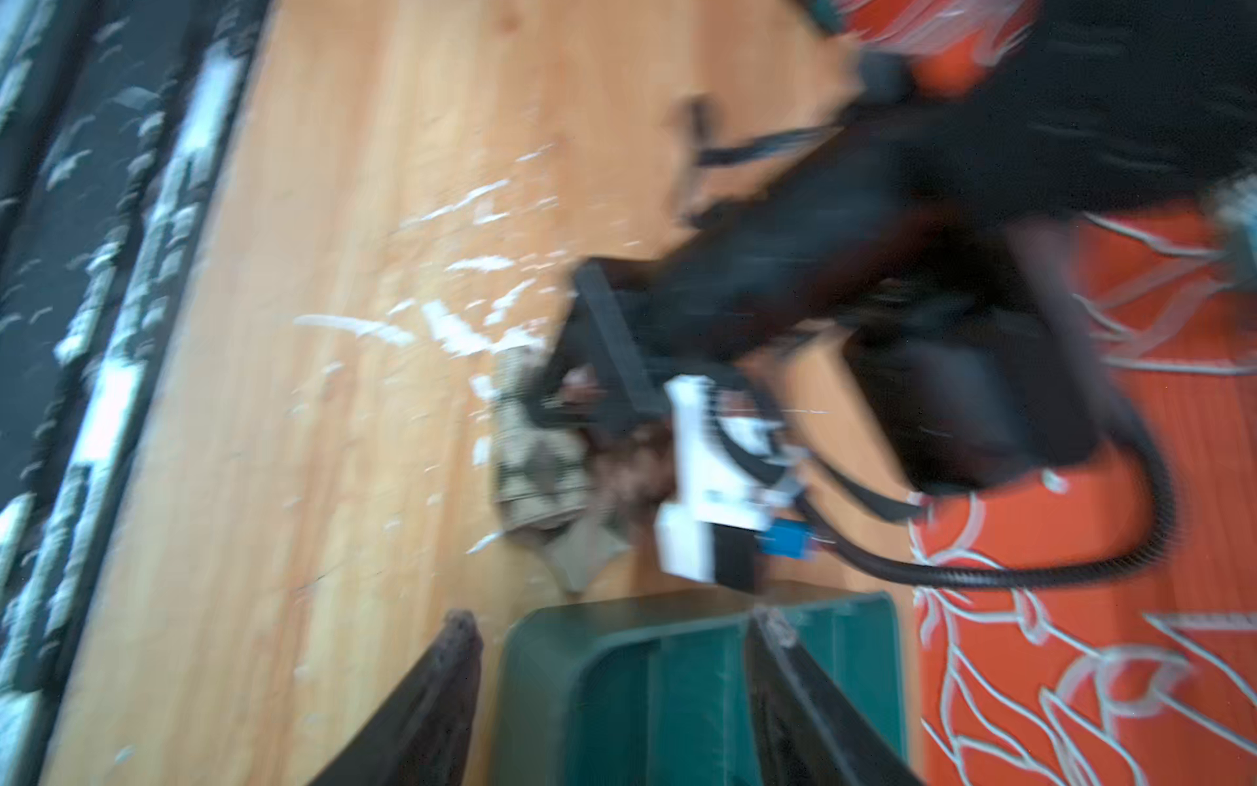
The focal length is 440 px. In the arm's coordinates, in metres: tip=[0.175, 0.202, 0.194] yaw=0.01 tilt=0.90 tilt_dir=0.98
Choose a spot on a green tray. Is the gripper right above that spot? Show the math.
Green tray: pixel (622, 694)
Going straight down, the gripper lands at: (417, 553)
Gap right in the picture ≈ 0.132 m
Gap up in the picture ≈ -0.089 m
Picture right, in the arm's axes = (cos(yaw), sin(yaw)) = (cos(0.01), sin(0.01)) = (1.000, 0.010)
Picture up, in the arm's axes = (-sin(yaw), cos(yaw)) = (-0.010, 1.000)
Move = gap right * picture right + gap up * picture up = 0.132 * (1.000, 0.010) + (-0.089) * (-0.010, 1.000) = (0.133, -0.088) m
Target = tip + move = (0.175, 0.202) + (0.133, -0.088) = (0.308, 0.114) m
Length of the move = sqrt(0.133^2 + (-0.088)^2) = 0.159 m
Lined up (within 0.02 m)? 0.159 >= 0.02, so no
